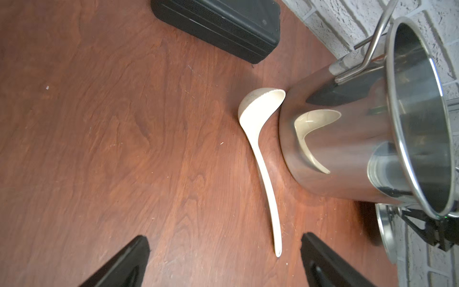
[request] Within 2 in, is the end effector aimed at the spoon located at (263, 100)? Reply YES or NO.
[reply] NO.
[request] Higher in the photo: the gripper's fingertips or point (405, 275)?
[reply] The gripper's fingertips are higher in the photo.
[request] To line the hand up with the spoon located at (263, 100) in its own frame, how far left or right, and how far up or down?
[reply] Move 5.3 cm to the right and 4.2 cm up.
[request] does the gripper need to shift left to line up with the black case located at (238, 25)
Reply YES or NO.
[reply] NO.
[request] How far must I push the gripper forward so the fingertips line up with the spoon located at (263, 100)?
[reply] Looks like 16.8 cm.
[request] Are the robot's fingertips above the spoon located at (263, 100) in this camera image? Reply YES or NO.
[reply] NO.
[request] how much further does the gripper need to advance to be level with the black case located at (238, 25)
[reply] Something like 20.0 cm.
